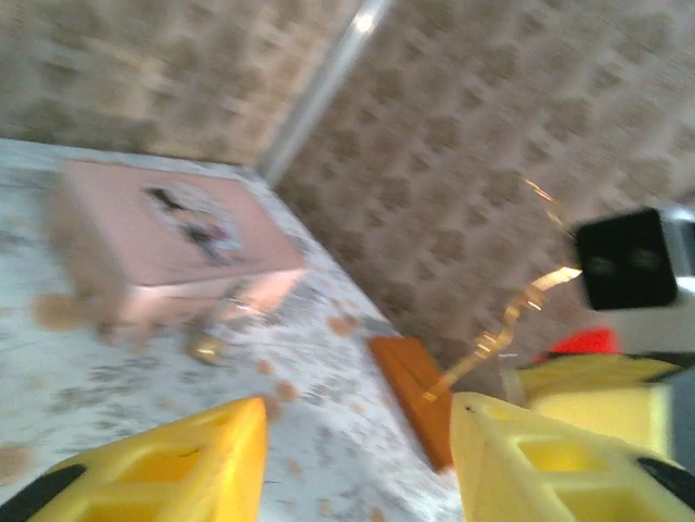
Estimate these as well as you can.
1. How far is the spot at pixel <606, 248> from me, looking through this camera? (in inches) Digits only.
7.1
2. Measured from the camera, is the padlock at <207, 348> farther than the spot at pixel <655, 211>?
Yes.
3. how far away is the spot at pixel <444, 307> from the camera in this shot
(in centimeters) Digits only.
76.2
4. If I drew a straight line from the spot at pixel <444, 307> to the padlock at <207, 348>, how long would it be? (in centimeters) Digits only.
45.1
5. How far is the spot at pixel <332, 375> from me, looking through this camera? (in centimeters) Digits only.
55.9
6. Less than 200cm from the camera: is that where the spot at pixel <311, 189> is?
Yes.
